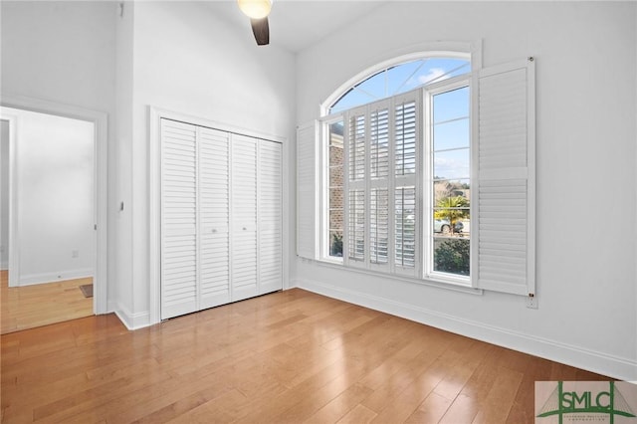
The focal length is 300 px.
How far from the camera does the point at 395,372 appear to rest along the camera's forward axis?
6.88 ft

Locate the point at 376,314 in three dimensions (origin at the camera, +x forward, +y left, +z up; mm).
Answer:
(3258, -628, -1101)

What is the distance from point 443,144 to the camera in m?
2.92

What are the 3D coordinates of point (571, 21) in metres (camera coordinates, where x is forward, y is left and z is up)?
(2.20, -1.84, 1.39)

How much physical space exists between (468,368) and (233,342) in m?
1.85

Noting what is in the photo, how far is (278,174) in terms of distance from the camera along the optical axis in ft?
13.6

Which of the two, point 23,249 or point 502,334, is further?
point 23,249

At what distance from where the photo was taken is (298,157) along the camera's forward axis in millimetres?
4281

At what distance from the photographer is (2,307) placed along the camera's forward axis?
3.45 metres

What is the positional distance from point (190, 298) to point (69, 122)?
3.93 m

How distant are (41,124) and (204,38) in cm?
330

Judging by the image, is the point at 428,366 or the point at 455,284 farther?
the point at 455,284

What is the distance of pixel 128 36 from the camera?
299 centimetres

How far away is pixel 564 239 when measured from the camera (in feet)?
7.36

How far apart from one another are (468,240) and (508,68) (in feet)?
4.83

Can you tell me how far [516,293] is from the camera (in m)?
2.41

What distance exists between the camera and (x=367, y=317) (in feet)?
10.4

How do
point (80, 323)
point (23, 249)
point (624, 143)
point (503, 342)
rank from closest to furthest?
1. point (624, 143)
2. point (503, 342)
3. point (80, 323)
4. point (23, 249)

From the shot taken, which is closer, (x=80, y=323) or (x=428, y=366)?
(x=428, y=366)

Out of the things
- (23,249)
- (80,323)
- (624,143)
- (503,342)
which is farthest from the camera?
(23,249)

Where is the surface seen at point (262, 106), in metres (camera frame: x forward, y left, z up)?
(3.95, 0.73, 1.37)

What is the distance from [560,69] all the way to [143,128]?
11.8 ft

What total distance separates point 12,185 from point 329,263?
473 centimetres
